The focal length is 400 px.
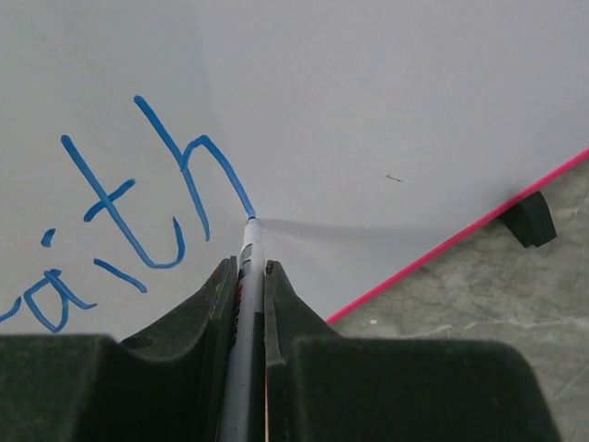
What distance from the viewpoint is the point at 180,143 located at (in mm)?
165

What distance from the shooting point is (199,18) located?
5.53 inches

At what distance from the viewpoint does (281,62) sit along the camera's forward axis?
0.521 feet

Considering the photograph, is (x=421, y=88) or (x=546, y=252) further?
(x=546, y=252)

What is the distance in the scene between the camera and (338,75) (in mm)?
169

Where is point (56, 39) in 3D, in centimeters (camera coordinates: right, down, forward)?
(-8.2, -6.2, 13.0)

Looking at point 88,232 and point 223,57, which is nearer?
point 223,57

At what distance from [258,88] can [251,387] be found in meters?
0.12

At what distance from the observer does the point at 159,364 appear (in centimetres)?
4.3

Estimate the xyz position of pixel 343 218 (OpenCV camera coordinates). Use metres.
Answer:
(0.026, -0.001, 0.215)

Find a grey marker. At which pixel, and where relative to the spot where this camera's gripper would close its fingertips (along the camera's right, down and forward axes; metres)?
(246, 277), offset (0.000, 0.001, -0.018)

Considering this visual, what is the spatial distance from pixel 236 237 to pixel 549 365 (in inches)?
7.72

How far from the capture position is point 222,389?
8.7 cm

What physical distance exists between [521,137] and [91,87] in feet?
0.69

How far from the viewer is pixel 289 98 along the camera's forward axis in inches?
6.64

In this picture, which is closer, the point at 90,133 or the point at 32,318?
the point at 90,133

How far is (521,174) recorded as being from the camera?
0.771 ft

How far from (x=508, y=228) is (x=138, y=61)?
0.761 ft
